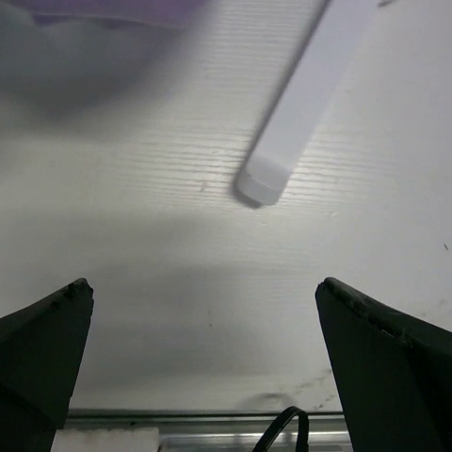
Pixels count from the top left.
Q1. Find the distance between the white bar near <298, 104> and the camera.
A1. 235 mm

Q2. If the jaws kept going straight ahead, would they pass within 27 mm of the white bar near <298, 104>? True or false?
A2. false

